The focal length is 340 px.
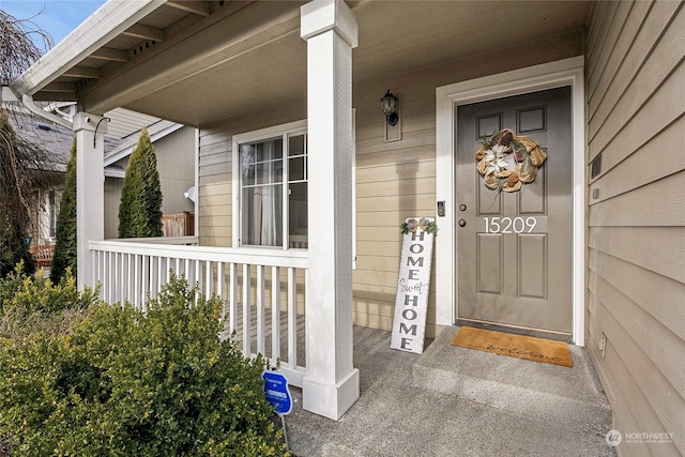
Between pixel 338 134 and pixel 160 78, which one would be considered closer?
pixel 338 134

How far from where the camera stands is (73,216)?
5.10 m

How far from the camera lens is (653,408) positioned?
1.09 metres

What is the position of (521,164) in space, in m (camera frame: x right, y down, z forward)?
(1.36, -0.49, 2.62)

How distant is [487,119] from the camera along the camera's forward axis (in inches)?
109

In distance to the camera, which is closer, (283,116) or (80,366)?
(80,366)

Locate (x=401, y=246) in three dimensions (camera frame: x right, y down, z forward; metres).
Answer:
(0.53, 0.16, 3.08)

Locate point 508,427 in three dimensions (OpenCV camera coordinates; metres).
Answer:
(0.81, 0.97, 1.68)

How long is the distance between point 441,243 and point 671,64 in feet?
6.44

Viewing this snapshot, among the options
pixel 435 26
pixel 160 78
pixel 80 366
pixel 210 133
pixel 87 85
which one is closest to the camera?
pixel 80 366

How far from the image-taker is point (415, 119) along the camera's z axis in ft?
9.91

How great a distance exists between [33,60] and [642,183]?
16.3 ft

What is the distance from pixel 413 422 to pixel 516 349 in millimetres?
1059

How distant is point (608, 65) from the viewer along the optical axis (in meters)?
1.74

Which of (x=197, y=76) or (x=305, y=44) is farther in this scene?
(x=197, y=76)

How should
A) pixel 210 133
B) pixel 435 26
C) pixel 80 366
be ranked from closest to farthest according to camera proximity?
1. pixel 80 366
2. pixel 435 26
3. pixel 210 133

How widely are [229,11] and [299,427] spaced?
2.56 metres

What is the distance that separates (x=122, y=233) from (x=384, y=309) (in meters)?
4.62

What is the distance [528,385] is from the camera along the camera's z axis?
1.93 meters

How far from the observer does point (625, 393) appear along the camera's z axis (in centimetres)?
142

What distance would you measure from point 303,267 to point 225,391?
729mm

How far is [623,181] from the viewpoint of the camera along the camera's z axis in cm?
149

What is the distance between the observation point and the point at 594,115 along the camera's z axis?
2.12 metres
